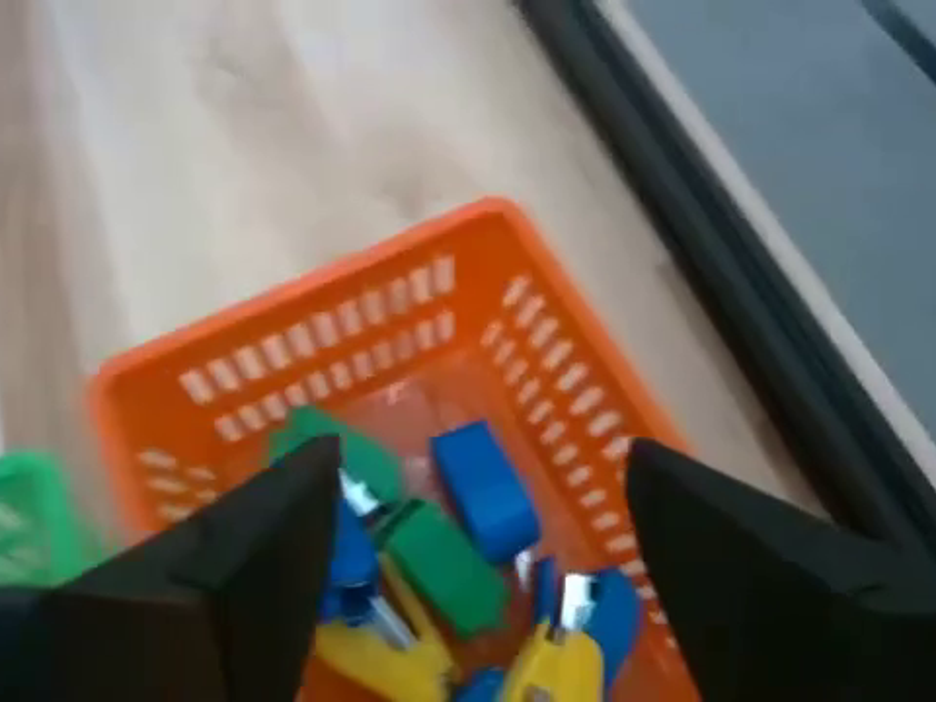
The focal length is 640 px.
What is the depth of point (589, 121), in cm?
25.1
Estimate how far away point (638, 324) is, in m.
0.217
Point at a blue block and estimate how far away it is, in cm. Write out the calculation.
Position in the image: (474, 467)
Edges: (455, 429), (516, 553)
Apparent size = √((516 - 455)² + (553 - 429)²) = 138 px
Actual size ≈ 3.7 cm
Depth = focal length · actual size / apparent size = 640 · 3.7 / 138 = 17.2 cm
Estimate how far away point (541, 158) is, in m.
0.243
